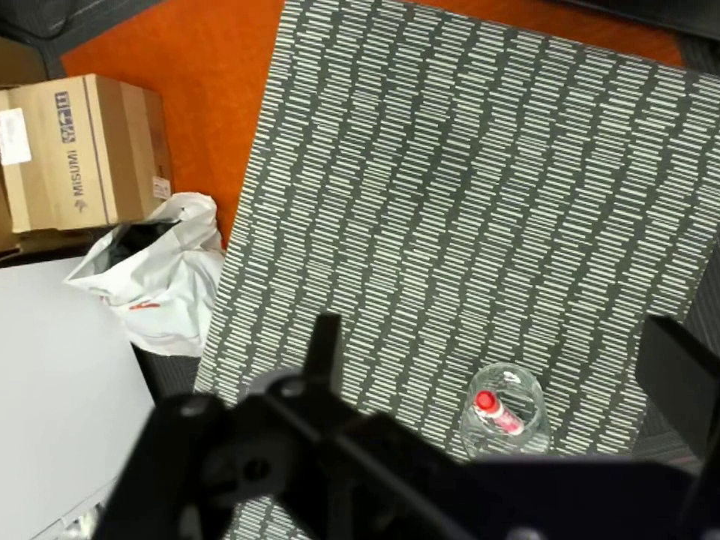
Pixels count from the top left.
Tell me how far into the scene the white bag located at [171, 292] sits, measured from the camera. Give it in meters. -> 1.111
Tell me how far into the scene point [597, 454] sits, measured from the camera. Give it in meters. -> 0.556
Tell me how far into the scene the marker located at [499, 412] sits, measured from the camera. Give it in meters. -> 0.489
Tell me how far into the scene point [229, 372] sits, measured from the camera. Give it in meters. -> 0.641
